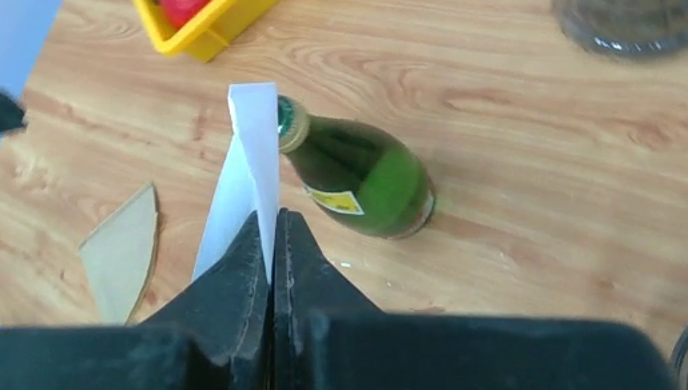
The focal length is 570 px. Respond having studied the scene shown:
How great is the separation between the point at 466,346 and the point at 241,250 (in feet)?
0.258

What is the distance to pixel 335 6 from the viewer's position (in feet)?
1.693

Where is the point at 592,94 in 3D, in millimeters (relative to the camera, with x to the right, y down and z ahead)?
(168, -70, 408)

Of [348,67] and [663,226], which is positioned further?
[348,67]

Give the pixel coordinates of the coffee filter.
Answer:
(250, 162)

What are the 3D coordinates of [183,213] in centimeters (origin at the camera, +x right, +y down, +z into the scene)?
(-15.3, 1.7, 53.5)

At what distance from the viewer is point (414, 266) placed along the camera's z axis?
1.418ft

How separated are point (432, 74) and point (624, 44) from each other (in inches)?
5.32

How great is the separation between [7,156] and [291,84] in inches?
16.28

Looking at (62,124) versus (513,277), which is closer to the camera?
(513,277)

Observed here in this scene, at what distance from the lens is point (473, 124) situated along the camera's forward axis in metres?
0.437

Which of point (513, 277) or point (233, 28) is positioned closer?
point (513, 277)

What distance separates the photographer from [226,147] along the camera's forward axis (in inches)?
20.80

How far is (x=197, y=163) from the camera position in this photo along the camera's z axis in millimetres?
541

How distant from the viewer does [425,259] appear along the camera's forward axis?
1.408ft

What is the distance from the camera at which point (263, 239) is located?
4.47 inches

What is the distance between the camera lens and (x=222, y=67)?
55.7cm

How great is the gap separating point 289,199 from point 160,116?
188mm
